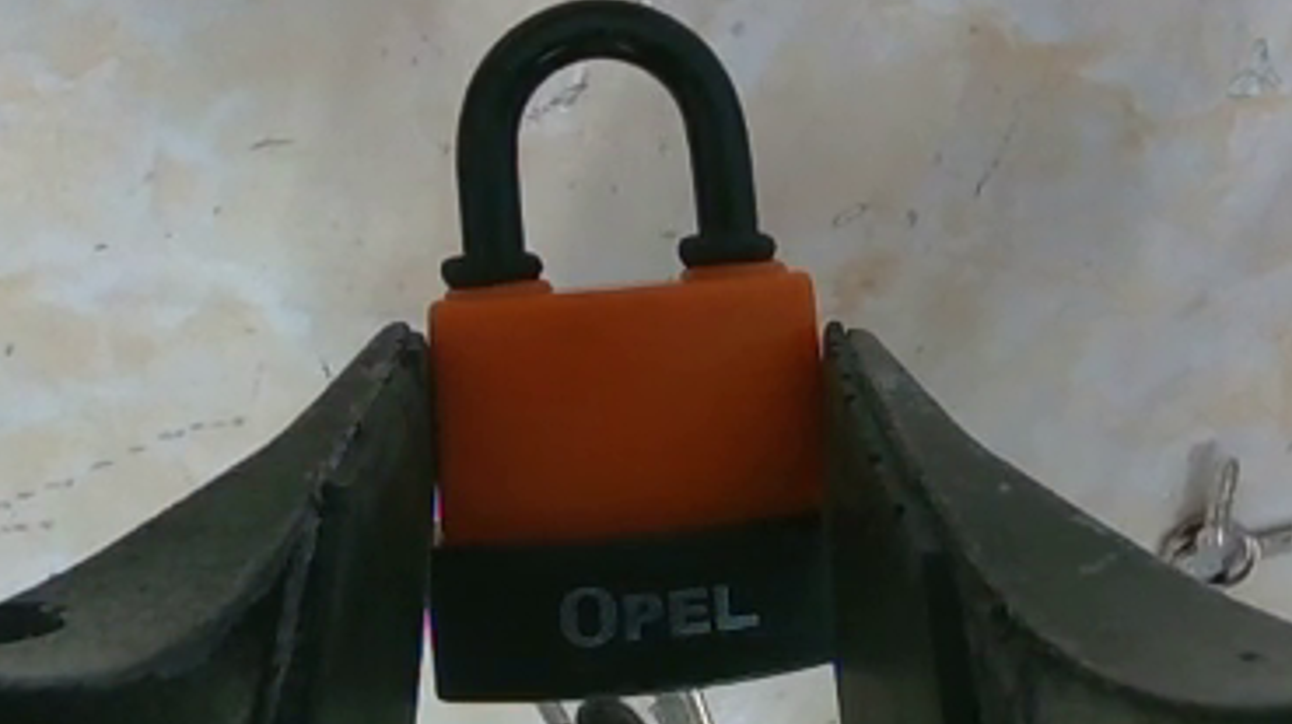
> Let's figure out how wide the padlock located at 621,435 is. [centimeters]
4.0 centimeters
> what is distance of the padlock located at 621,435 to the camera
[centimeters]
14.0 centimeters
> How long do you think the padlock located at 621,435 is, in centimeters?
7.2 centimeters
